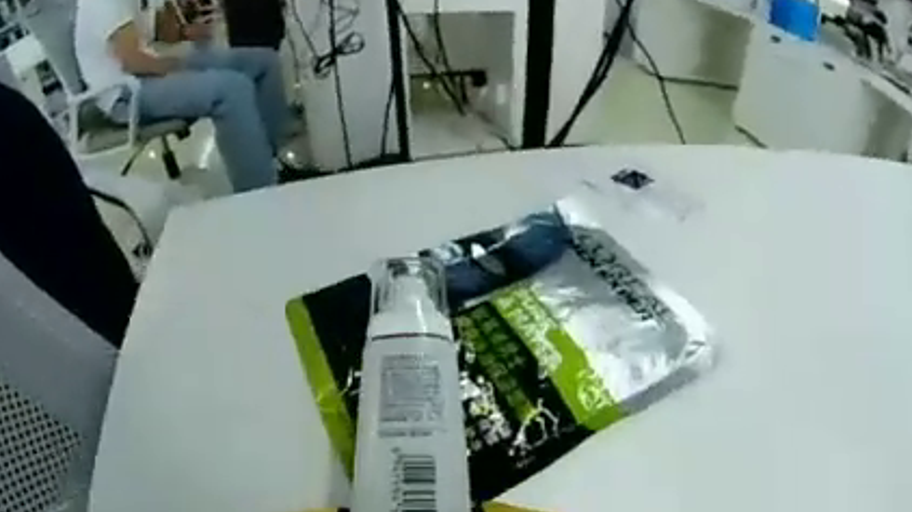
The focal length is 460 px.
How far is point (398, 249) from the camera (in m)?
0.218
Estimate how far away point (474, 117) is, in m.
1.942
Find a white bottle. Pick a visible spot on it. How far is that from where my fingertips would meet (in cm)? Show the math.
Where the fingertips would meet: pixel (447, 496), depth ≈ 12.8 cm
White bottle: pixel (409, 510), depth ≈ 10.0 cm
Forward = object depth - fingertip depth = 10.0 - 12.8 = -2.8 cm
Right of the fingertips ≈ -1.1 cm
Down from the fingertips ≈ -0.8 cm
Straight-line distance = √(forward² + right² + down²) = √((-2.8)² + (-1.1)² + (-0.8)²) = 3.1 cm
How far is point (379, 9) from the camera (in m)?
1.261
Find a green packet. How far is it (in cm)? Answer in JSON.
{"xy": [571, 340], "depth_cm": 16.8}
